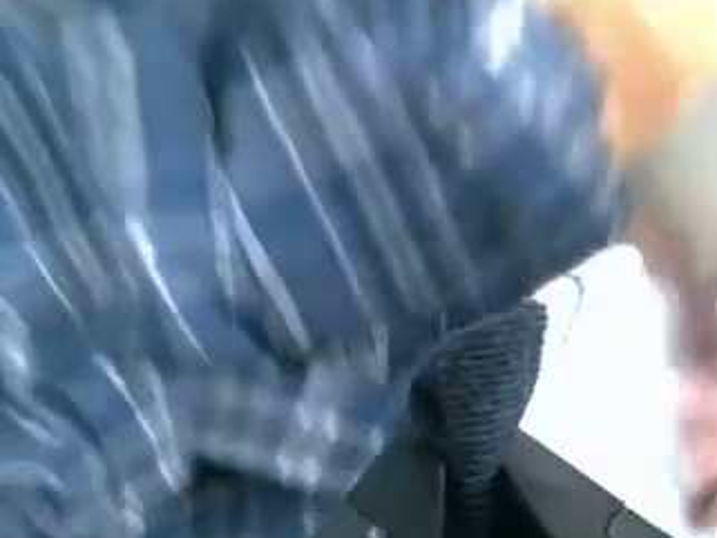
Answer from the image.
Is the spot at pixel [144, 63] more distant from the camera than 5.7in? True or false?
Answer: true
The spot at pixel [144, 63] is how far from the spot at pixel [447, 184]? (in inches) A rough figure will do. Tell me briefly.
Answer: Straight line: 4in.
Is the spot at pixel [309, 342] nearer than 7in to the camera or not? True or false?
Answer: false
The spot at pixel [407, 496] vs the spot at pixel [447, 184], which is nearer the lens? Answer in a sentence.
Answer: The spot at pixel [407, 496] is closest.
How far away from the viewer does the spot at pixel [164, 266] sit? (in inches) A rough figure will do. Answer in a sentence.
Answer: I'd say 10in.
